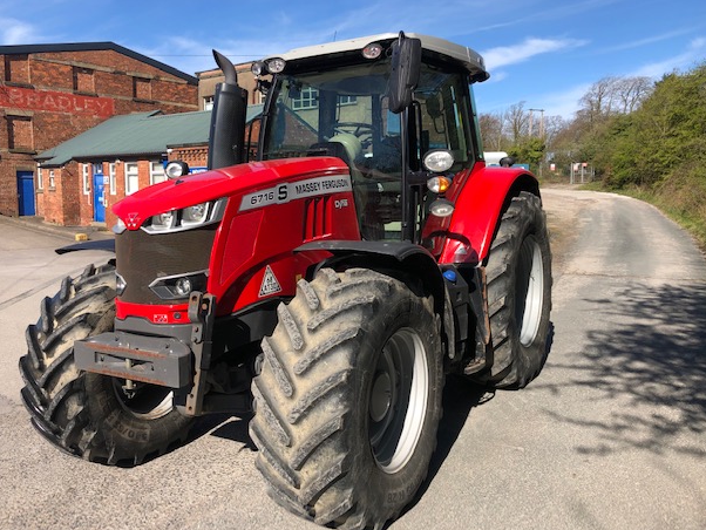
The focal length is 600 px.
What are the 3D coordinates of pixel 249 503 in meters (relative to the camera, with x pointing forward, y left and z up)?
(3.10, 0.53, -1.22)

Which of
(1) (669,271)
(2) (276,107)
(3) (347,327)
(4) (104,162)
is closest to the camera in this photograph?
(3) (347,327)

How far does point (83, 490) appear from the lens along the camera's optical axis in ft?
10.7

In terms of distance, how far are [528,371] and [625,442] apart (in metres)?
0.95

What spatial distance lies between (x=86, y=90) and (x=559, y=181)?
40969mm

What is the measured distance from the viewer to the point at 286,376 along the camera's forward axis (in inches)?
98.1

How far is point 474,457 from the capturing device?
357 cm

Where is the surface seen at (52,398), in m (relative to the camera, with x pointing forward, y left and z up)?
(3.16, 1.57, -0.69)

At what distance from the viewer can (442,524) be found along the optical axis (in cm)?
290

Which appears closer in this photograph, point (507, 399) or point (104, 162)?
point (507, 399)

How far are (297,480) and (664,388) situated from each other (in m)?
3.43

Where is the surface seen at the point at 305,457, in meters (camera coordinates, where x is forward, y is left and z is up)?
(2.42, 0.19, -0.77)

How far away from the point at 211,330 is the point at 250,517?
3.28ft

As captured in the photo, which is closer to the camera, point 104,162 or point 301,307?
point 301,307

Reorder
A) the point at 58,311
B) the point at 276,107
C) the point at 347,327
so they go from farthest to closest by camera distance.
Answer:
the point at 276,107
the point at 58,311
the point at 347,327

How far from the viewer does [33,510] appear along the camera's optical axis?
3083 millimetres

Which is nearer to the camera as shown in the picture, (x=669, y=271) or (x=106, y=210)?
(x=669, y=271)

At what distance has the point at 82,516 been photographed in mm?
3016

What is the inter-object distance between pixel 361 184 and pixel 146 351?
1.62 metres

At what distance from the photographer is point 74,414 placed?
314 cm

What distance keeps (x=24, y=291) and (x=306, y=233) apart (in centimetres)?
864

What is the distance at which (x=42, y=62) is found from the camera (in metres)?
27.0

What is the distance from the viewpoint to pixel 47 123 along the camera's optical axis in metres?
27.8
